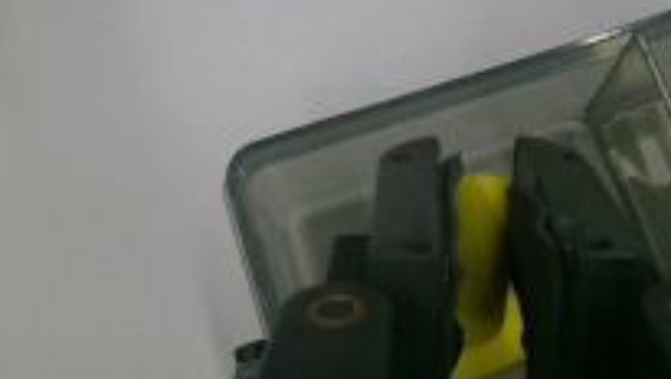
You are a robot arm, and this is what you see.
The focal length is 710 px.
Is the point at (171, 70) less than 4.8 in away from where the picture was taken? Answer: no
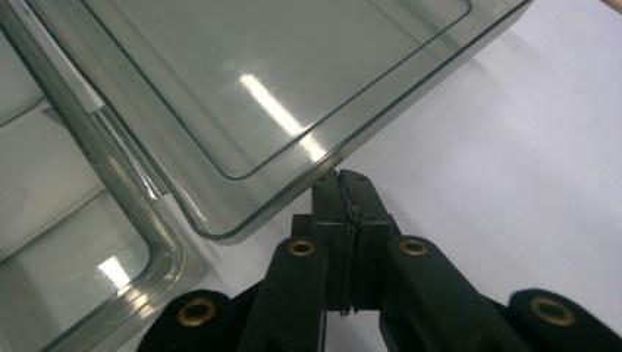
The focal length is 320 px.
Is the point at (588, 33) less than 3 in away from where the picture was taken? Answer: no
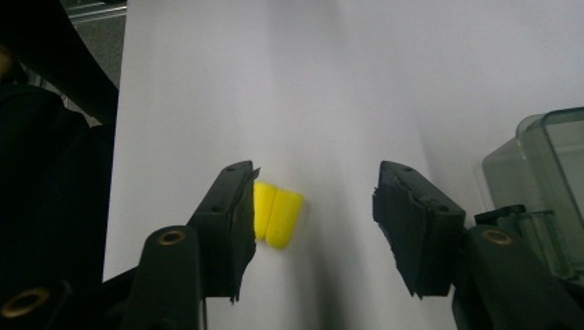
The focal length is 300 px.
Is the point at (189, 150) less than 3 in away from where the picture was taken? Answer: no
